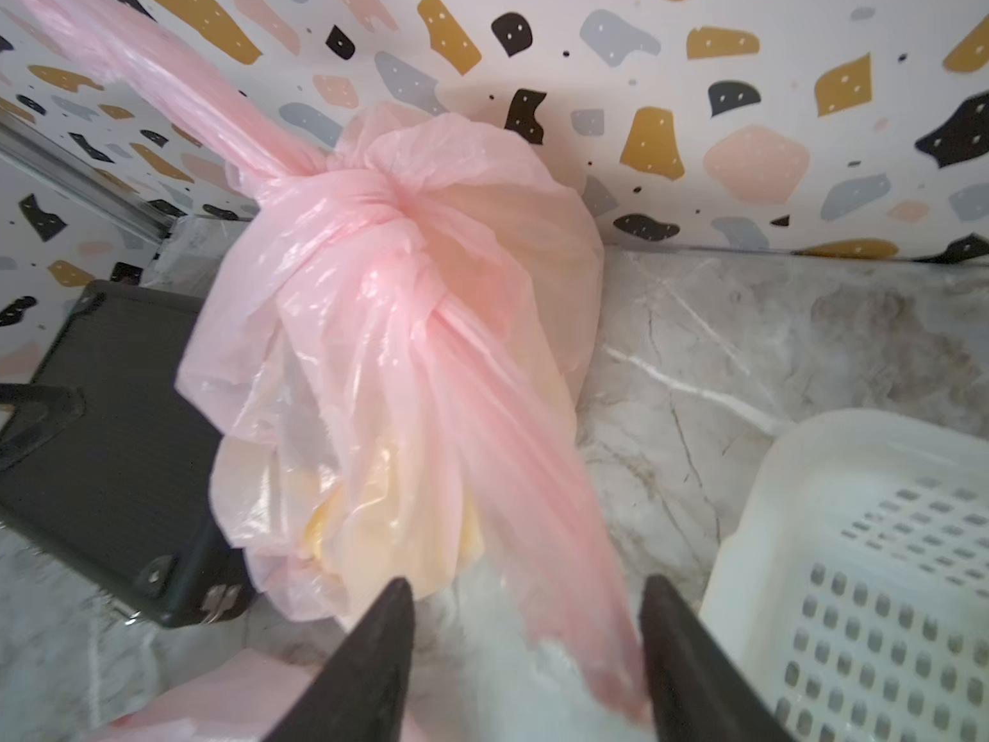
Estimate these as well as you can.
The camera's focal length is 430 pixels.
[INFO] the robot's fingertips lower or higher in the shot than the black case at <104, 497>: lower
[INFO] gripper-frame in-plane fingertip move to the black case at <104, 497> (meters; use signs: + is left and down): (0.315, 0.141)
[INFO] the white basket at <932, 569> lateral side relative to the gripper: right
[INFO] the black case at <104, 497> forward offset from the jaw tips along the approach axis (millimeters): 174
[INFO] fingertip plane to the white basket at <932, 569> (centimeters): 7.3
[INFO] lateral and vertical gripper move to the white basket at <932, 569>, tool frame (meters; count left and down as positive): (-0.183, 0.081)
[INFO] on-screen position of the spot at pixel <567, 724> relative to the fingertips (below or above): below
